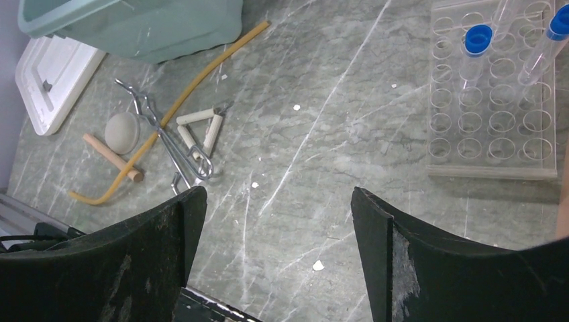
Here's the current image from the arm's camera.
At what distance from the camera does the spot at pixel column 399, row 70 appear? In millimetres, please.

Looking through the camera, the spot at pixel column 399, row 70 is about 264 millimetres away.

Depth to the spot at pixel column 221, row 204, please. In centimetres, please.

The spot at pixel column 221, row 204 is at a depth of 33.6 centimetres.

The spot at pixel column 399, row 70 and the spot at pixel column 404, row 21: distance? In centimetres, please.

The spot at pixel column 404, row 21 lies at a distance from the spot at pixel column 399, row 70 of about 4.7 centimetres.

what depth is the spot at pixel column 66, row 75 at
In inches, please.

In camera coordinates, the spot at pixel column 66, row 75 has a depth of 20.7 inches.

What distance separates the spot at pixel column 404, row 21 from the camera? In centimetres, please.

The camera sees the spot at pixel column 404, row 21 at a depth of 26.8 centimetres.

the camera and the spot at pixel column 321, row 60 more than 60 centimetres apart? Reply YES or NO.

NO.

